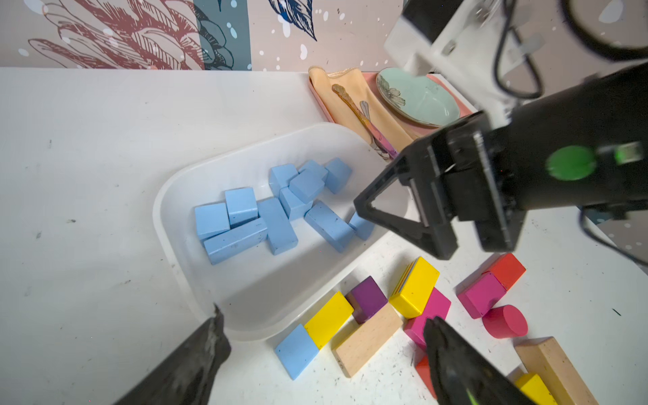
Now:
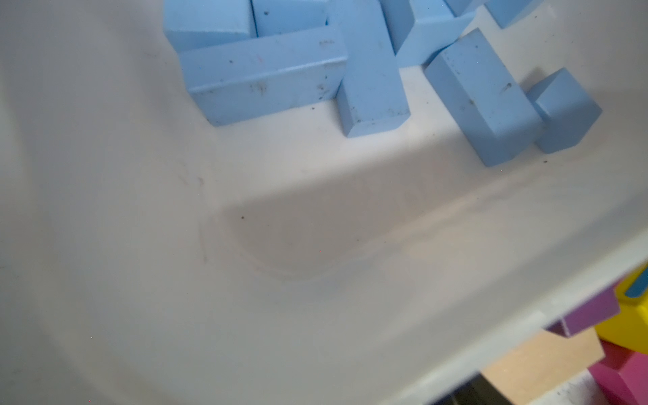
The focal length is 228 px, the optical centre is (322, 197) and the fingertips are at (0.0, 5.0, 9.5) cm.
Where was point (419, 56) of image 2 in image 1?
[299, 215]
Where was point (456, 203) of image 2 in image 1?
[329, 272]
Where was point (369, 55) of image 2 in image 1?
[277, 222]
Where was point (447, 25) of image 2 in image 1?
[304, 206]
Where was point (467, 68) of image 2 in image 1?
[318, 216]
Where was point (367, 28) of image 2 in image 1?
[275, 212]
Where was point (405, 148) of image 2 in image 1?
[301, 253]
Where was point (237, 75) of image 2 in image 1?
[226, 244]
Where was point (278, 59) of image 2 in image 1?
[241, 234]
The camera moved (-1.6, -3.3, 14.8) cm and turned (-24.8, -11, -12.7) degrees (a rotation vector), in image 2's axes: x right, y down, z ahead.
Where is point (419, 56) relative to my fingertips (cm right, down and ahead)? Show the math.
Match in image 1: (299, 215)
Lens distortion: small
Without the rotation = (299, 215) rotated by (24.8, 11, 12.7) degrees = (351, 112)
Shift in x = 351 - 419 = -68 px
Pixels from centre = 351 - 322 = 29 px
Depth = (focal length * move right - pixels from centre * move ahead) / shift = (228 * (-1.6) - 29 * 14.8) / (-68) = (-364.8 - 429.2) / (-68) = -794 / (-68) = 11.7 cm
Right of the camera ~ 5.0 cm
Down from the camera ~ -6.8 cm
From the fingertips = (right, down, depth) - fingertips = (5.0, -6.8, 11.7) - (0.0, 5.0, 9.5) = (5.0, -11.8, 2.2) cm
Would closing now pinch that exact spot? no
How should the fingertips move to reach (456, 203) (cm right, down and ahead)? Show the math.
Match in image 1: (329, 272)
Lens distortion: small
Without the rotation = (329, 272) rotated by (24.8, 11, 12.7) degrees = (367, 176)
Shift in x = 367 - 456 = -89 px
Pixels from centre = 367 - 322 = 45 px
Depth = (focal length * move right - pixels from centre * move ahead) / shift = (228 * (-1.6) - 45 * 14.8) / (-89) = (-364.8 - 666) / (-89) = -1030.8 / (-89) = 11.6 cm
Right of the camera = (x - centre x) * depth / focal length = (456 - 322) * 11.6 / 228 = 6.8 cm
Down from the camera = (y - centre y) * depth / focal length = (203 - 197) * 11.6 / 228 = 0.3 cm
From the fingertips = (right, down, depth) - fingertips = (6.8, 0.3, 11.6) - (0.0, 5.0, 9.5) = (6.8, -4.7, 2.1) cm
Would closing now pinch that exact spot? no
